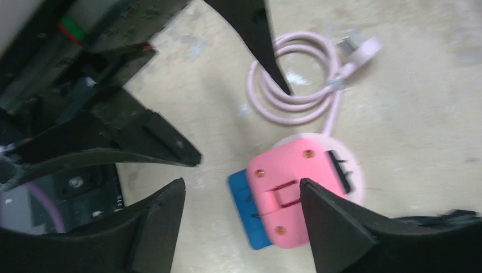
Q1. The pink plug block at <295, 161> sits on which side of the fingers, left or right?
A1. Pretty sure it's right.

Q2. Is the blue block at <238, 184> left or right of the gripper, and by how much?
A2. 0.004 metres to the left, approximately.

Q3. Along the line the hand is pointing, how far ahead of the fingertips does the blue block at <238, 184> lie?
A3. Estimated 0.022 metres.

